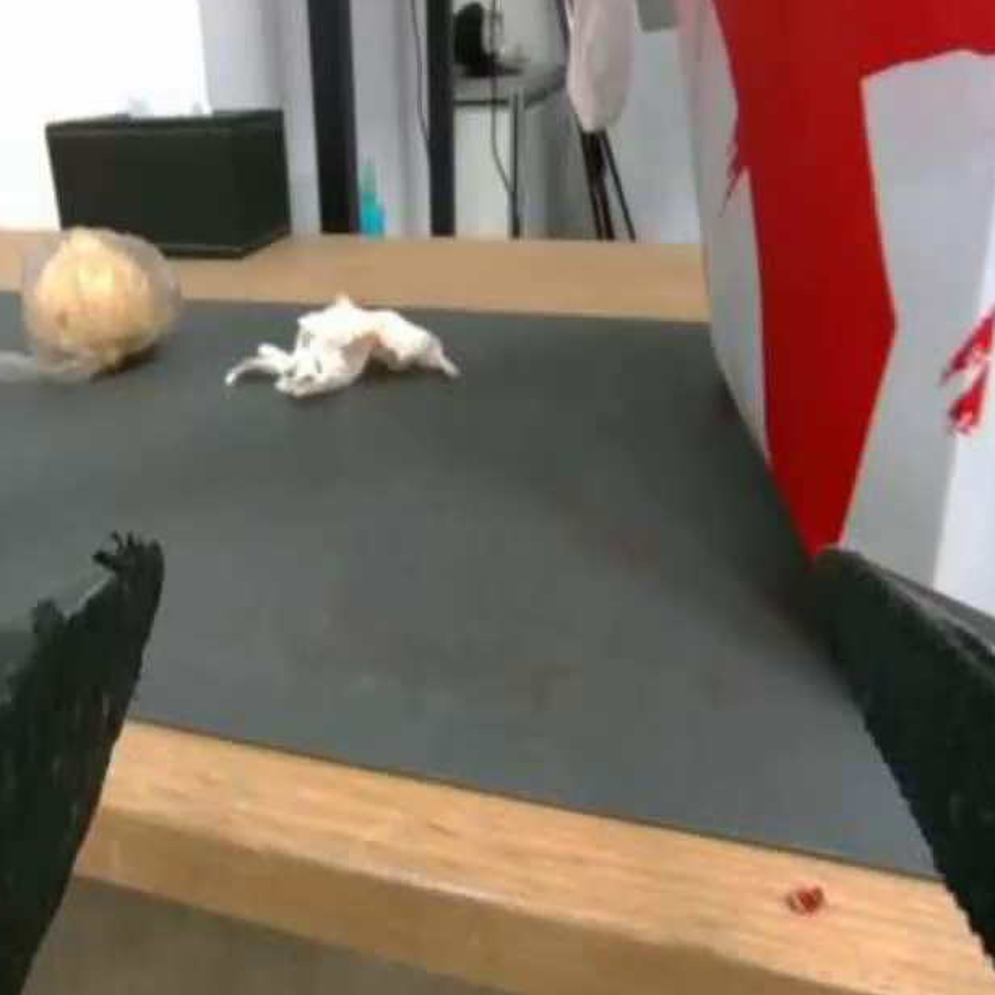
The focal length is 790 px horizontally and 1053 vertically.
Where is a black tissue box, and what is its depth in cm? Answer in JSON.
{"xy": [192, 184], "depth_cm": 74.5}
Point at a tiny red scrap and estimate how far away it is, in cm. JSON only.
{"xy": [809, 898], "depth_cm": 19.6}
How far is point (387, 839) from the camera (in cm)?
21.4
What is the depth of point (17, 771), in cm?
8.7
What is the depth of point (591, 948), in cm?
19.4
